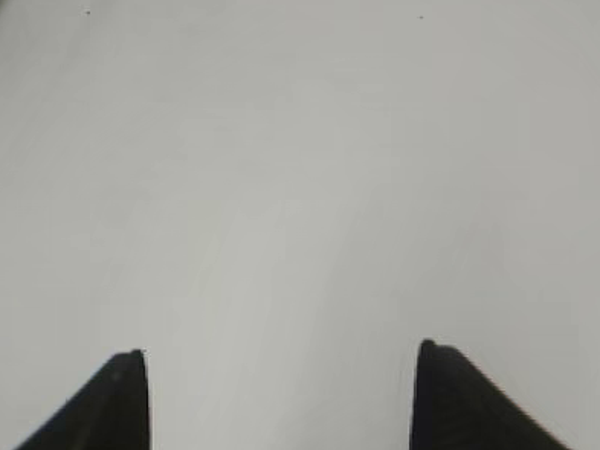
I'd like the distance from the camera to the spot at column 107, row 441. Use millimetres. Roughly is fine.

92 mm.

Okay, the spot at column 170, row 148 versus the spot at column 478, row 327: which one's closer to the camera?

The spot at column 478, row 327.

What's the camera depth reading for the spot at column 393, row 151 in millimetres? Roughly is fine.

454 mm.

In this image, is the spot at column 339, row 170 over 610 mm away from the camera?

No.

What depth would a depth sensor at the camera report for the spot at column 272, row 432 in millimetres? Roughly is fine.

350 mm.

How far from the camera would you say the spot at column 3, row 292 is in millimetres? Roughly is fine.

386 mm.

